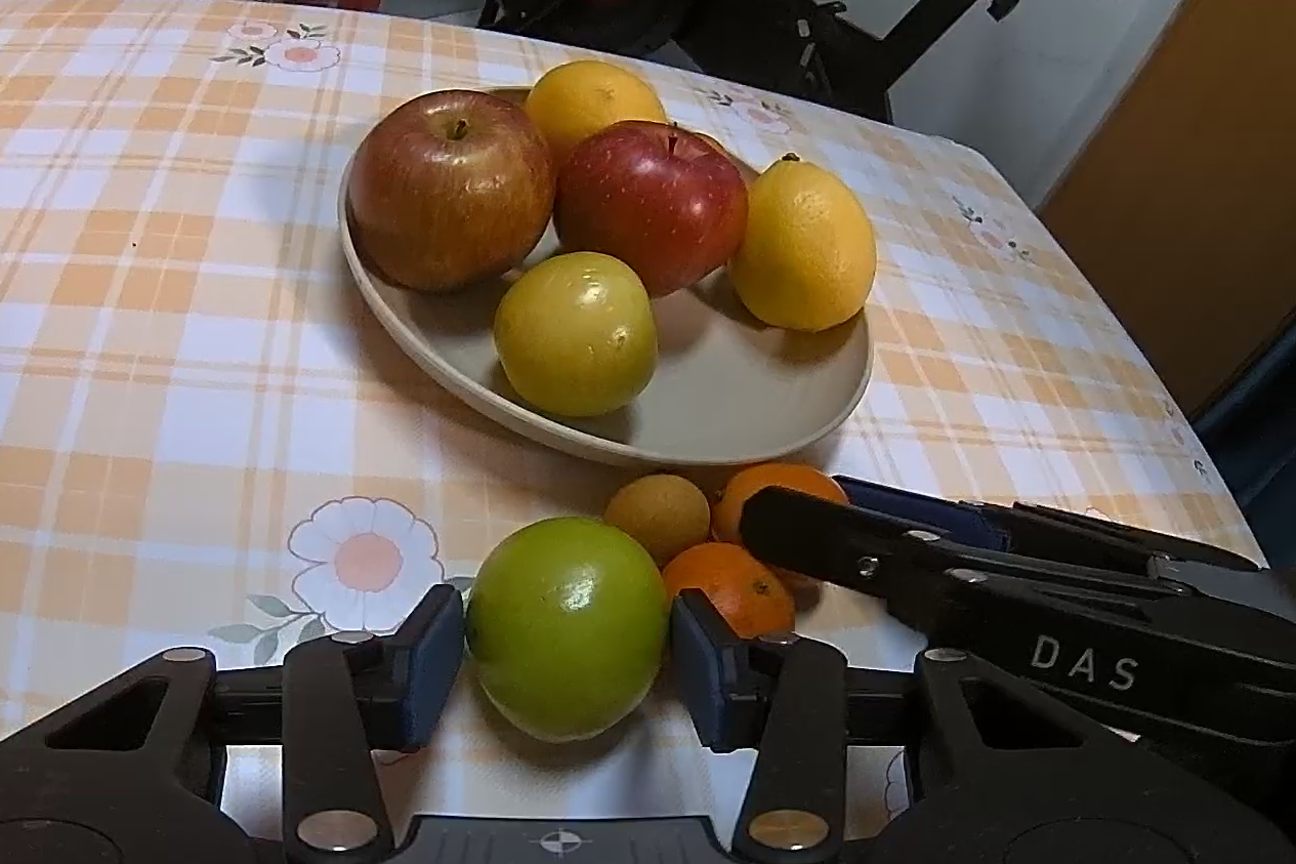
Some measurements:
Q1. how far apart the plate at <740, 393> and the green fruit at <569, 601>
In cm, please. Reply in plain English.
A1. Around 14.3 centimeters, point to point.

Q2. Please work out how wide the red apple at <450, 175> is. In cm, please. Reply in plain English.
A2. Something like 6.3 centimeters.

